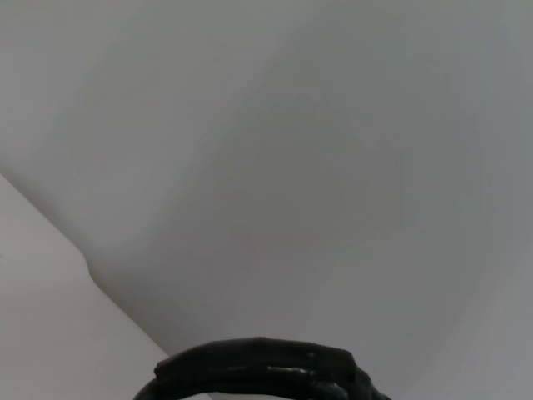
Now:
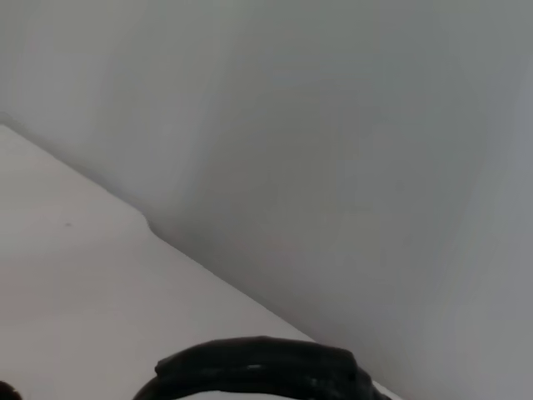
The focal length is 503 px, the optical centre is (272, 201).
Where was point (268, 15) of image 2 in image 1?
[287, 95]
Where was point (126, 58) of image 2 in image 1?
[111, 84]
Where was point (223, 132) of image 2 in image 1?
[205, 195]
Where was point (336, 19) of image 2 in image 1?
[358, 123]
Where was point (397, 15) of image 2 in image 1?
[422, 140]
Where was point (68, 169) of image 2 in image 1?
[3, 182]
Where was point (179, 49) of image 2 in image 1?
[177, 95]
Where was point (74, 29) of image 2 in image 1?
[56, 34]
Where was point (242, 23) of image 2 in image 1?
[257, 94]
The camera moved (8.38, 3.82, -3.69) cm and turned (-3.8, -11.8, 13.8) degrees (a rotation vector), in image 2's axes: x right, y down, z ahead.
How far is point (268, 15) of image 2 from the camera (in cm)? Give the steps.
Same point in image 1: (287, 95)
Lens distortion: small
Corrected for the turn = (287, 95) rotated by (3.8, 11.8, -13.8) degrees = (362, 44)
Disparity in x = 362 − 268 = 94 px
Pixels from centre = 362 − 272 = 90 px
Depth = (focal length × move right − pixels from centre × move ahead) ÷ disparity = (503 × 8.38 − 90 × (-3.69)) ÷ 94 = (4215.14 − (-332.1)) ÷ 94 = 4547.24 ÷ 94 = 48.4 cm
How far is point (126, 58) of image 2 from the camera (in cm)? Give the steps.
Same point in image 1: (111, 84)
Lens distortion: small
Corrected for the turn = (111, 84) rotated by (3.8, 11.8, -13.8) degrees = (191, 84)
Disparity in x = 191 − 126 = 65 px
Pixels from centre = 191 − 272 = -81 px
Depth = (focal length × move right − pixels from centre × move ahead) ÷ disparity = (503 × 8.38 − (-81) × (-3.69)) ÷ 65 = (4215.14 − 298.89) ÷ 65 = 3916.25 ÷ 65 = 60.2 cm
